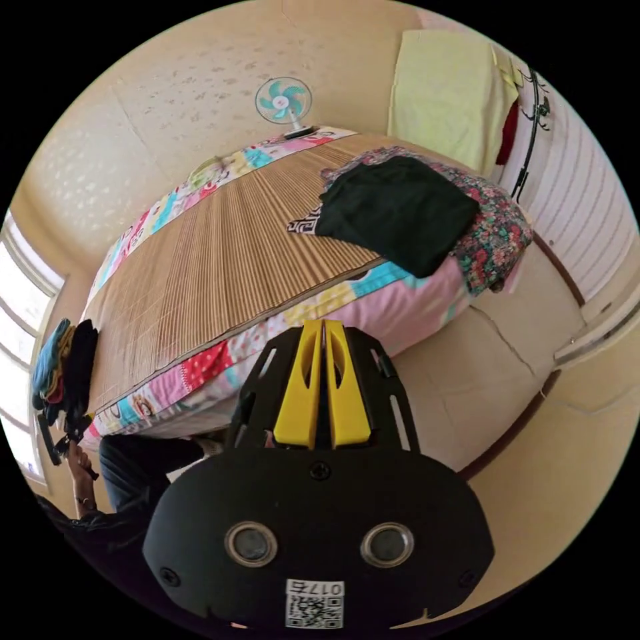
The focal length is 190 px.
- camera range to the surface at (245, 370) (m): 0.306
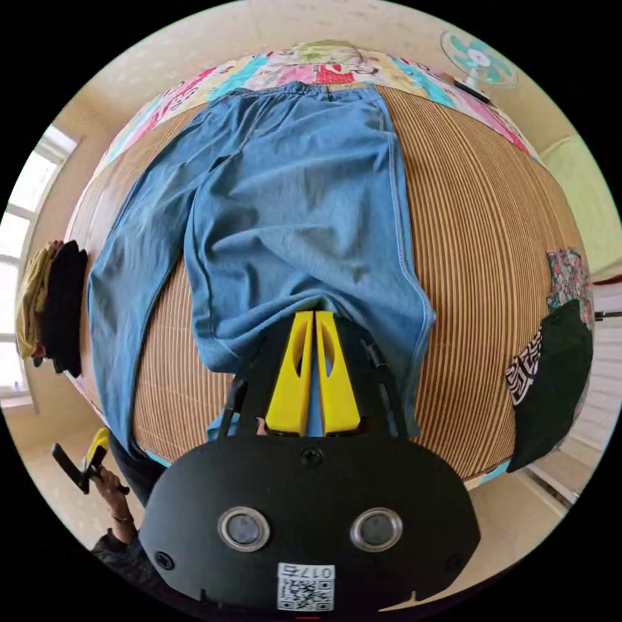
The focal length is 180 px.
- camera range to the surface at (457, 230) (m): 0.138
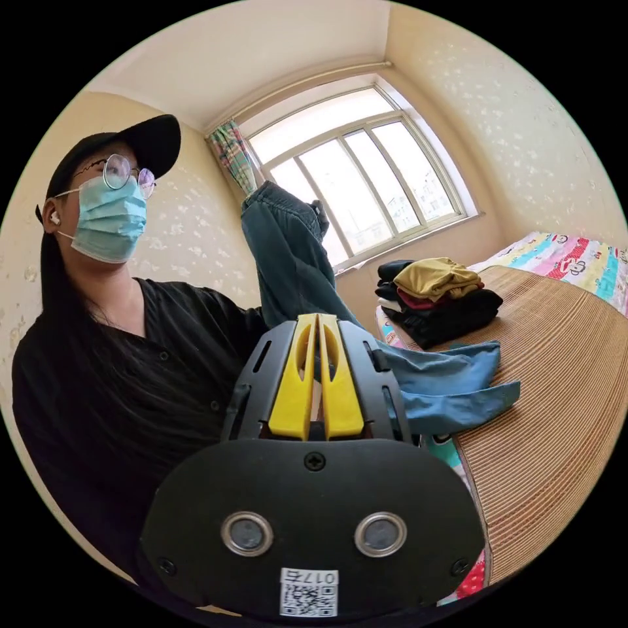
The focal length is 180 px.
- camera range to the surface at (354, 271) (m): 1.680
